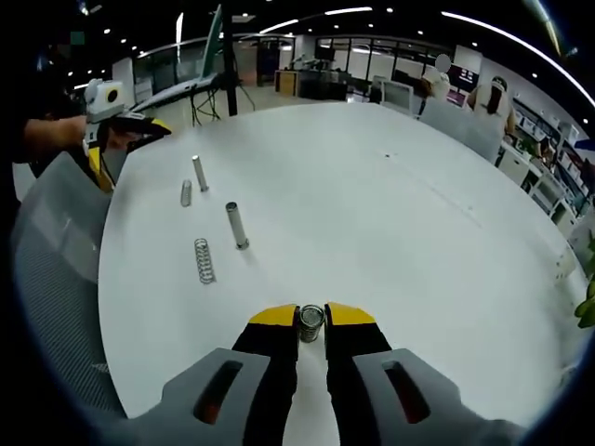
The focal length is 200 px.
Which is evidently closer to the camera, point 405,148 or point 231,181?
point 231,181

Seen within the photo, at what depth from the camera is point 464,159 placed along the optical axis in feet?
1.65

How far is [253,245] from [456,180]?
46.9cm

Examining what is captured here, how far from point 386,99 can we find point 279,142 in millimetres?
2423

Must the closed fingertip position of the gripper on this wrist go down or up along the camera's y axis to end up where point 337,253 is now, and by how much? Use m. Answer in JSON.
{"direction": "up", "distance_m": 0.025}

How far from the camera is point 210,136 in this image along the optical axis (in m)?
0.46

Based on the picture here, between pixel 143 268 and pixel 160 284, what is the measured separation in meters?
0.04

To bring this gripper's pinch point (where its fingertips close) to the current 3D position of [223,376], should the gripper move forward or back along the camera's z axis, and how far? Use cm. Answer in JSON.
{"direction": "back", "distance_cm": 8.1}

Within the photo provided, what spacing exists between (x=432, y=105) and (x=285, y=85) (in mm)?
4935

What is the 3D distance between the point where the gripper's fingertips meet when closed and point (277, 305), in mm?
53

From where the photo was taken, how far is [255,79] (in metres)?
4.71

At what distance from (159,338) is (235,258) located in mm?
123

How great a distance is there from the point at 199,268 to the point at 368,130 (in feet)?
1.86

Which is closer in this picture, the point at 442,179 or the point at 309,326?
the point at 309,326

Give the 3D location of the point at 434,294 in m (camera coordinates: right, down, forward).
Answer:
(0.143, 0.083, 0.173)

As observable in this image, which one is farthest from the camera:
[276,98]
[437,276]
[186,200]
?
[276,98]

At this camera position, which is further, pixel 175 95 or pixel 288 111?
pixel 288 111

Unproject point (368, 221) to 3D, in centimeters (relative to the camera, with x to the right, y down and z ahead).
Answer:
(8.3, 0.3, 25.0)

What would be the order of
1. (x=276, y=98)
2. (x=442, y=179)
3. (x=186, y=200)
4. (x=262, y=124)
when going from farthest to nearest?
(x=276, y=98), (x=262, y=124), (x=442, y=179), (x=186, y=200)

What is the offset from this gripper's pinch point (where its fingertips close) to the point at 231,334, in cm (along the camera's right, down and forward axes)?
(-6.8, 3.8, 1.6)

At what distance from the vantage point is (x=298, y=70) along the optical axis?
13.795 ft

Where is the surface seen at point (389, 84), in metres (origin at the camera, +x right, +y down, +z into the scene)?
(1.042, -1.685, 1.870)

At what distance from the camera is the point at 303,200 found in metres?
0.27

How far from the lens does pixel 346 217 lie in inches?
9.94

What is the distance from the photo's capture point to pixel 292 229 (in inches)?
9.19

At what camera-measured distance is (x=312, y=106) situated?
72.4cm

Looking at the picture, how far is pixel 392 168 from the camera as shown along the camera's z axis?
1.197 feet
